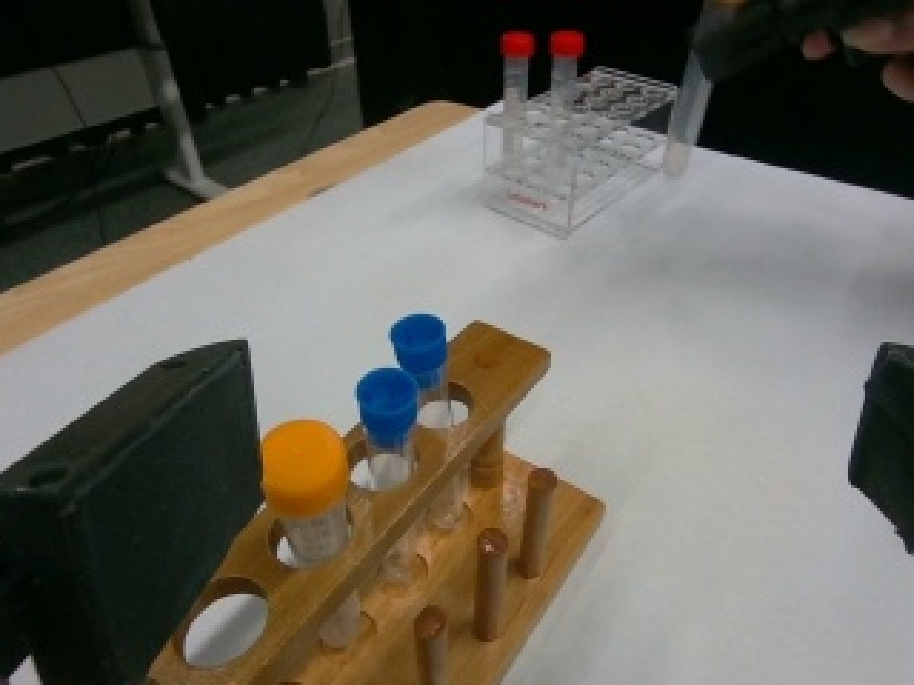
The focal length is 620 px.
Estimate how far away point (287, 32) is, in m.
2.350
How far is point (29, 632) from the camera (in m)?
0.058
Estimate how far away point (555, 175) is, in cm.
44.2
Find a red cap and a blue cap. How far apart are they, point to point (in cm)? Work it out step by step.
Red cap: at (566, 38), depth ≈ 41.5 cm
Blue cap: at (384, 392), depth ≈ 16.6 cm
Offset across the image ≈ 23.2 cm
Depth offset = 41.5 - 16.6 = 24.9 cm
Total distance = sqrt(offset across the image^2 + depth offset^2) = sqrt(23.2^2 + 24.9^2) = 34.0 cm
